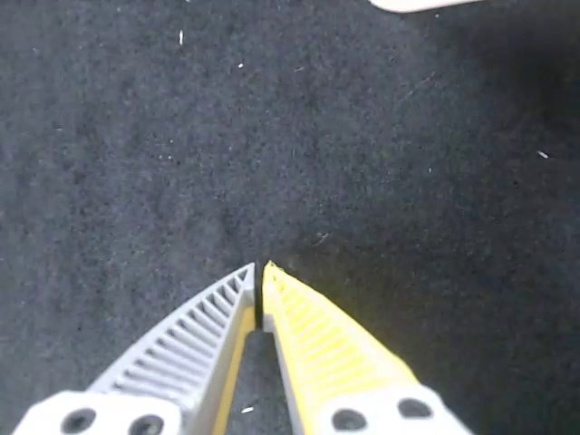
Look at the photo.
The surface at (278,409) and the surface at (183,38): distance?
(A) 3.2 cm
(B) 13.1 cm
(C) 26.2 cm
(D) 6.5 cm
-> B
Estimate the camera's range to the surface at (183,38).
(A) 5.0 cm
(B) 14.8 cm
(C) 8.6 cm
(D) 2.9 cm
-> B
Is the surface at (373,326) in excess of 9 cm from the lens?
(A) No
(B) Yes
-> B
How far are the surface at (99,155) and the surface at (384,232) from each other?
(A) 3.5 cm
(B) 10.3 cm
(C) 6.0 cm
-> B
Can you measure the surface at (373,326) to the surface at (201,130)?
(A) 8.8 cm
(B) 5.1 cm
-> A
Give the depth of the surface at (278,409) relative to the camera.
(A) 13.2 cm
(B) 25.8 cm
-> A
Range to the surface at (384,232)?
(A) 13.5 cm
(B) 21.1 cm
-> A
